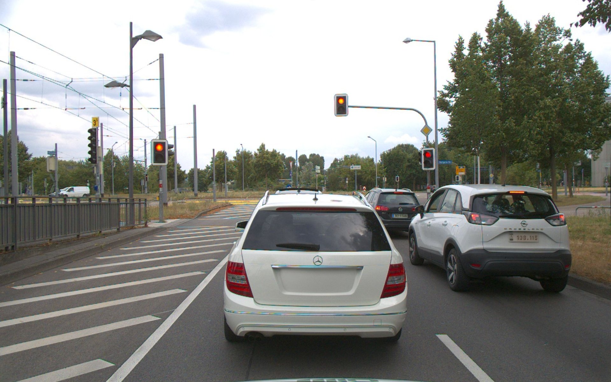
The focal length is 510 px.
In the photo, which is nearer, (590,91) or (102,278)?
(102,278)

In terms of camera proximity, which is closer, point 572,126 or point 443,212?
point 443,212

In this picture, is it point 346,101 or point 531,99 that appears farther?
point 531,99

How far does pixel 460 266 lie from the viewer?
764 centimetres

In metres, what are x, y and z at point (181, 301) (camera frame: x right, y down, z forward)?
(-1.73, 1.45, 6.87)

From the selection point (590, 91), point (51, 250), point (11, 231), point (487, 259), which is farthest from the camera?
point (590, 91)

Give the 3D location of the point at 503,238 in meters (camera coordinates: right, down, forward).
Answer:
(2.77, 0.69, 7.35)

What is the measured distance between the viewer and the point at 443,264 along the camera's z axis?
8.52 metres

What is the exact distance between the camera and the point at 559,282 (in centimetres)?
766

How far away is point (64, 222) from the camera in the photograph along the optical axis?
11.5 meters

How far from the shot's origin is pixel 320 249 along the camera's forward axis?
431 cm

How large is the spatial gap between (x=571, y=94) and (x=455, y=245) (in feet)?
112

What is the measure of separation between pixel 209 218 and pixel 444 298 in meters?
17.0

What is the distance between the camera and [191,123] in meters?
50.1

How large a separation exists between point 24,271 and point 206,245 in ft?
16.8

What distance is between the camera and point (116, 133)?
68.7ft

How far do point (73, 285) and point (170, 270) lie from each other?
176 cm

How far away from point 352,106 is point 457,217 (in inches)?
667

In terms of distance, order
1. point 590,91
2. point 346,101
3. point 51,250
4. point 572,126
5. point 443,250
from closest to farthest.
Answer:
point 443,250, point 51,250, point 346,101, point 572,126, point 590,91

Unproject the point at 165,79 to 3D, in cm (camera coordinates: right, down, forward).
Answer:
(-845, -602, 2992)

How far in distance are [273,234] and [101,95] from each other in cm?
1856

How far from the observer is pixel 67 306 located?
21.4ft

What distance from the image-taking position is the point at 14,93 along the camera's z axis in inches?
1150
